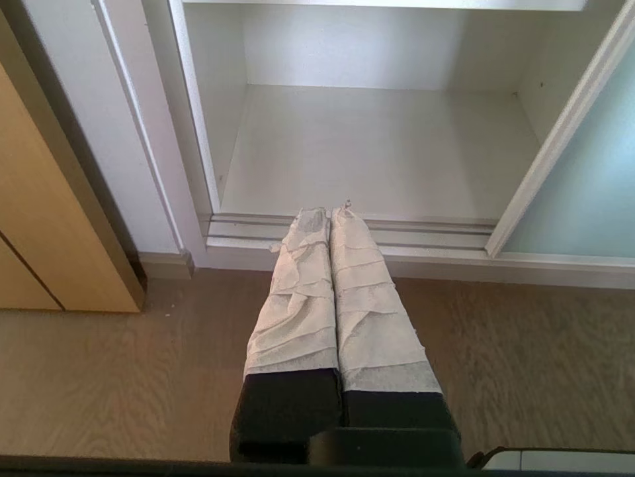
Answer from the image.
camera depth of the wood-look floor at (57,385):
76 centimetres
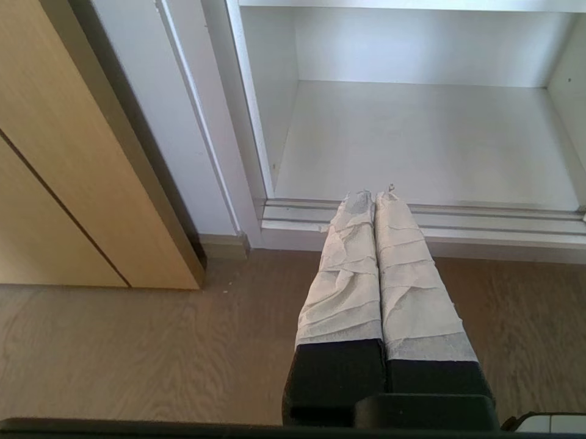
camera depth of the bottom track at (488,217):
88 centimetres
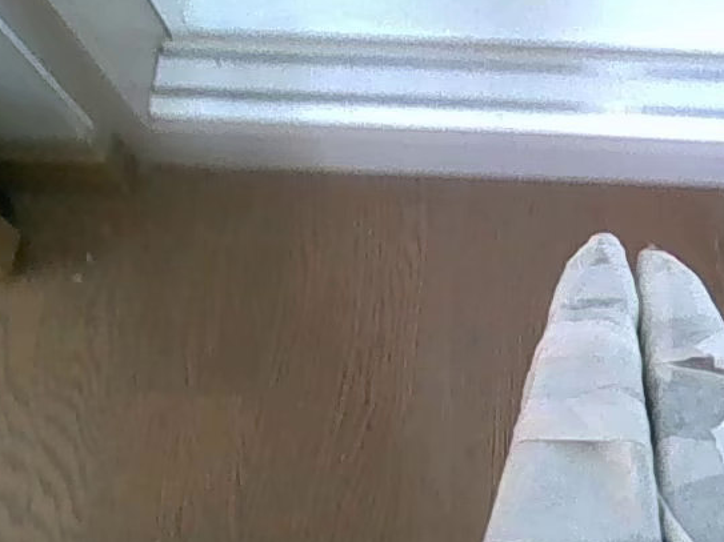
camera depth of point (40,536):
77 centimetres
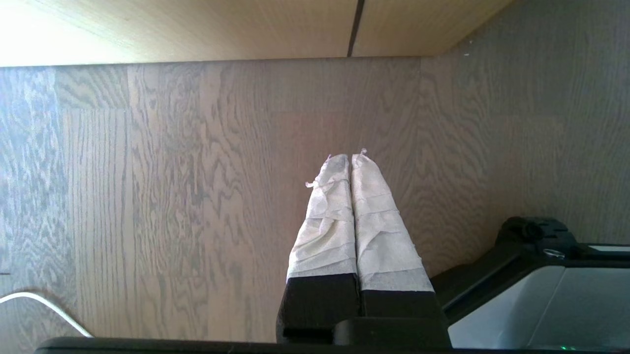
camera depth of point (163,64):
58 centimetres
